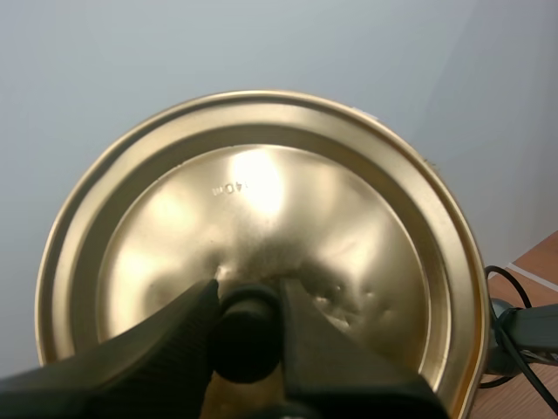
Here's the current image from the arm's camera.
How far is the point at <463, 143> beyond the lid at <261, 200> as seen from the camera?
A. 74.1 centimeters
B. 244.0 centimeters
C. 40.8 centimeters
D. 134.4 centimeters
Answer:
C
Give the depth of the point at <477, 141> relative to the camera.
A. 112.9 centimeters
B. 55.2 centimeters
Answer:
B
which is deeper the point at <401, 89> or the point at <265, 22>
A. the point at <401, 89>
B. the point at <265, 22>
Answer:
A
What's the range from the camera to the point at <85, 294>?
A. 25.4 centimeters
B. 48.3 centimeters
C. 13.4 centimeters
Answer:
C
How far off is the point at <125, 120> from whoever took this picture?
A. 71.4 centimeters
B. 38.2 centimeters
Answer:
B
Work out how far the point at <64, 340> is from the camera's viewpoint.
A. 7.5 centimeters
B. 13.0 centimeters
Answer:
B
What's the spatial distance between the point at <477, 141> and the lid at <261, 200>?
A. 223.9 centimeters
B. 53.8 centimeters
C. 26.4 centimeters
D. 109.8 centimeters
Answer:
B
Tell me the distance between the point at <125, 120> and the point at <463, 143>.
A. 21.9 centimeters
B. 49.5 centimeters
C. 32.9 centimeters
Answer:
B
